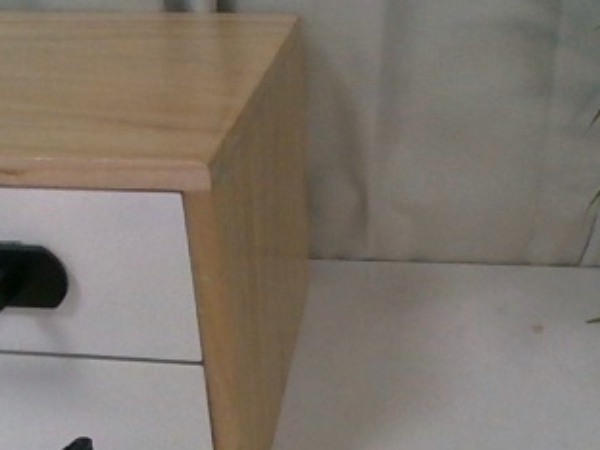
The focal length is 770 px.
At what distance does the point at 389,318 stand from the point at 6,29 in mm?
318

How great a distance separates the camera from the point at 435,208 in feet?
1.95

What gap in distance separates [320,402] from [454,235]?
19.9 centimetres

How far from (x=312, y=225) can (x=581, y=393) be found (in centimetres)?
24.5

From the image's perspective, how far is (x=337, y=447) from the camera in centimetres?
44.0

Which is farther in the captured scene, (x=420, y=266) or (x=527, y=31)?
(x=420, y=266)

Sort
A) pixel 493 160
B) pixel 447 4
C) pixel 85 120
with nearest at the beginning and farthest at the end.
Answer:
1. pixel 85 120
2. pixel 447 4
3. pixel 493 160

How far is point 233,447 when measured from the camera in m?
0.35

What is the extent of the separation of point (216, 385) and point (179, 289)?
0.164ft

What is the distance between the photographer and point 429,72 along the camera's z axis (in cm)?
54.2

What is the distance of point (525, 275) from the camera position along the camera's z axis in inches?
23.57

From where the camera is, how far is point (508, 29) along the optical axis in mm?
521

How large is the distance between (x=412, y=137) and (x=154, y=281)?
0.31m

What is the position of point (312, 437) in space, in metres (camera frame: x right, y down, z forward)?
(0.008, 0.127, 0.447)

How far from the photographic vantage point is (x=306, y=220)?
0.58 m

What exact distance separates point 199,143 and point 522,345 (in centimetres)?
31.6

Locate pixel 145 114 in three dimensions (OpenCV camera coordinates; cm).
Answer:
(-6.5, -4.6, 33.2)

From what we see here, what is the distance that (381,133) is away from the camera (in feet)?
1.86

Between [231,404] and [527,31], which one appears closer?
[231,404]

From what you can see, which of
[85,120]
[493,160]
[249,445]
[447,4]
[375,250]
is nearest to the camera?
[85,120]

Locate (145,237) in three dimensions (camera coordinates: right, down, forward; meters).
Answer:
(-0.059, 0.005, 0.297)

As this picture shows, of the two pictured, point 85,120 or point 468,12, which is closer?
point 85,120

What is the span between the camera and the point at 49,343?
0.33m
